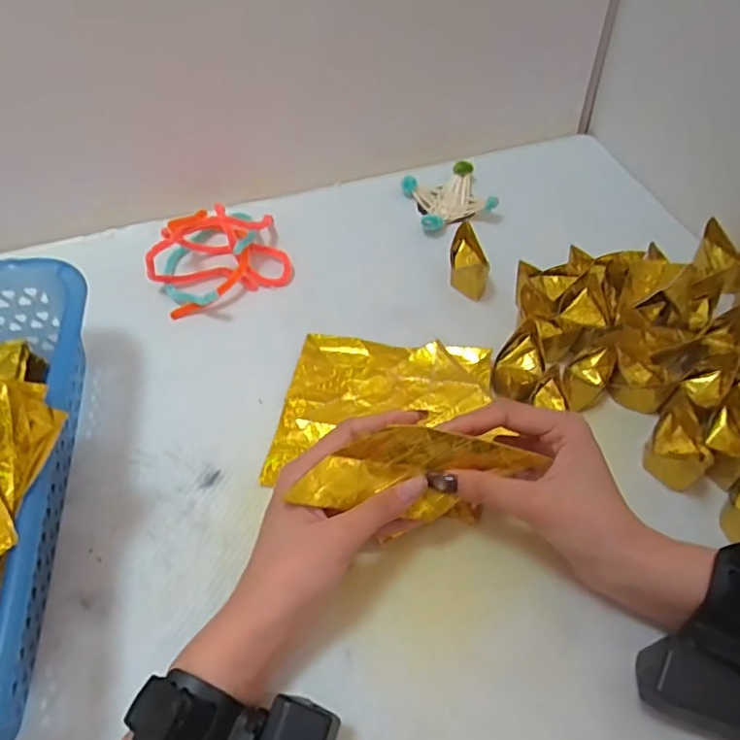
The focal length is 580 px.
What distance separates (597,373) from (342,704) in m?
0.279

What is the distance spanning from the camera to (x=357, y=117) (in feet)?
2.134

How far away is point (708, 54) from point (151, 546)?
0.565m

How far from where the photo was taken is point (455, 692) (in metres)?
0.328

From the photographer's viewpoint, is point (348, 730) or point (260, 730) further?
point (348, 730)

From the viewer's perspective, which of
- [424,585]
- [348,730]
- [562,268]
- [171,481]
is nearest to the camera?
[348,730]

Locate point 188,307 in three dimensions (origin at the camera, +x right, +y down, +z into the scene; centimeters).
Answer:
(-15.6, -5.4, 50.0)

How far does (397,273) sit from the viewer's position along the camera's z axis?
53.7 centimetres

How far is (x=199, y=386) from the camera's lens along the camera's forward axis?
1.499 ft

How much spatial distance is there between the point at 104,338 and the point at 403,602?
1.058ft

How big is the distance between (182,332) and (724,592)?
417 millimetres

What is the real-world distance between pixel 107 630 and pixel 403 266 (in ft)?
1.207

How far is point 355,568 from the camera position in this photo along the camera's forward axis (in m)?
0.363

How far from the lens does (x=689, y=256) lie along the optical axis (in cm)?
53.4

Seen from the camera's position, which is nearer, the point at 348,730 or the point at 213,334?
the point at 348,730

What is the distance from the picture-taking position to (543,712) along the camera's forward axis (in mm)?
324

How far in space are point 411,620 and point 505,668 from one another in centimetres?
6.0

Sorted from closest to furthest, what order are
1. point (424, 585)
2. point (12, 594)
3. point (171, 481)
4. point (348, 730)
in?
point (12, 594) < point (348, 730) < point (424, 585) < point (171, 481)

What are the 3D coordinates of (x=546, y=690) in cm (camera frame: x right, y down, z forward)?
(10.0, 18.3, 33.1)

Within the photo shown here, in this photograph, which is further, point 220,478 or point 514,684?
point 220,478

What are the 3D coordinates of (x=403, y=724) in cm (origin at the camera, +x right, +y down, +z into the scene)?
(1.8, 19.2, 31.5)

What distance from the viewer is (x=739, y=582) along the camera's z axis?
29.9 centimetres

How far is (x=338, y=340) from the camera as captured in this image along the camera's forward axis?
0.474m
